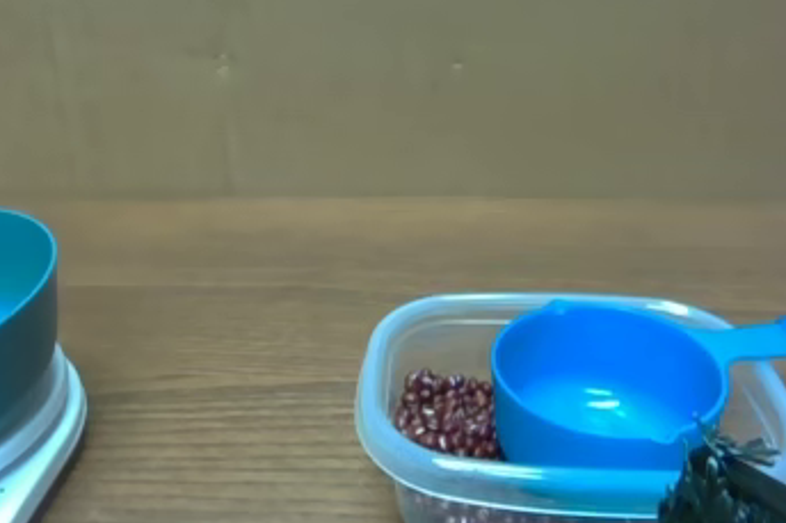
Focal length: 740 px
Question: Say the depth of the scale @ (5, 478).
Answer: Around 0.326 m

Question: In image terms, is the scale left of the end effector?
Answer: Yes

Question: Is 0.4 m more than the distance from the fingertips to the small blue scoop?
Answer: Yes

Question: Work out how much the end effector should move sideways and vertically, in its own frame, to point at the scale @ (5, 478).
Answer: 0.139 m to the left, 0.172 m down

